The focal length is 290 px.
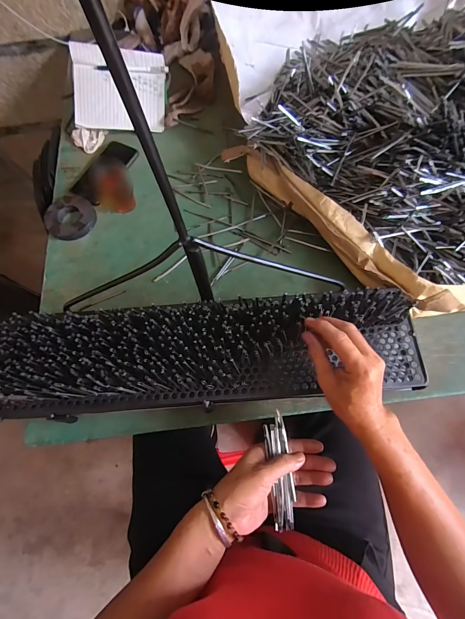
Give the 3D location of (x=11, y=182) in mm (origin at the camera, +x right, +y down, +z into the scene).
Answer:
(-954, -550, 1262)

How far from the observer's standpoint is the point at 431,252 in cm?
49.3

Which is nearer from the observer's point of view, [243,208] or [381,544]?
[381,544]

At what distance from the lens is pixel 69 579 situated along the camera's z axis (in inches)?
36.04

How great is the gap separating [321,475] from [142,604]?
22.2cm

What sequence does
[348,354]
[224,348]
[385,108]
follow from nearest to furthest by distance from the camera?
1. [348,354]
2. [224,348]
3. [385,108]

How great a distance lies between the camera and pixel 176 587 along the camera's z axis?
0.943 ft

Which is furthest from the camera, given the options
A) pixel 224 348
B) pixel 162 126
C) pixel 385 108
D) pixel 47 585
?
pixel 47 585

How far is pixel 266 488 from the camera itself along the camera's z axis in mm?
320

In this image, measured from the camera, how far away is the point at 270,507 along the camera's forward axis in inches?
13.43

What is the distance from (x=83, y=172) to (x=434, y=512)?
32.37 inches

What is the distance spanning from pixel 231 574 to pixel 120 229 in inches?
22.33

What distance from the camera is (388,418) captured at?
324 mm

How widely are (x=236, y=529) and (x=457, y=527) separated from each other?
0.221 meters

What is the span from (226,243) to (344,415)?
0.372m

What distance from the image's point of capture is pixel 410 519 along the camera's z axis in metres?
0.298

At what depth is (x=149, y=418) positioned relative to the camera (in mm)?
449

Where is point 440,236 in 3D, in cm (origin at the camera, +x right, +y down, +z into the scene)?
(34.4, -12.2, 48.3)

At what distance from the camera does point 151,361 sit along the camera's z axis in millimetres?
365

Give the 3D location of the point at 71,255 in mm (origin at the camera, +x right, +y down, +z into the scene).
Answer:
(-311, -104, 563)

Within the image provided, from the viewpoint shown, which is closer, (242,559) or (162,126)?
(242,559)

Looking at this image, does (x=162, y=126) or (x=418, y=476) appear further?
(x=162, y=126)

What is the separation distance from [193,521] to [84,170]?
70.2 centimetres
